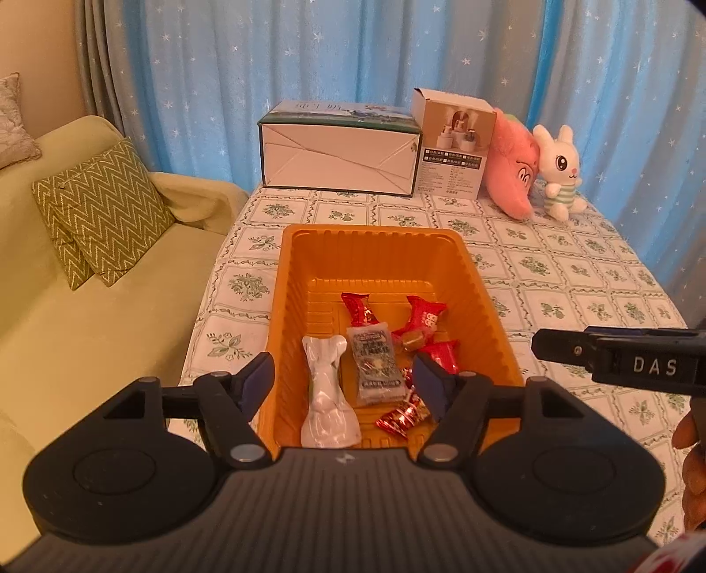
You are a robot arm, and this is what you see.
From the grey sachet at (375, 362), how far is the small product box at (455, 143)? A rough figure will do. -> about 0.42 meters
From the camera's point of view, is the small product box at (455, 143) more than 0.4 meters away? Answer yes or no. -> yes
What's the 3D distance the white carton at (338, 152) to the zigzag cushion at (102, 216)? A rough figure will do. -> about 0.78 meters
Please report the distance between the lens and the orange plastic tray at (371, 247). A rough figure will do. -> about 0.40 meters
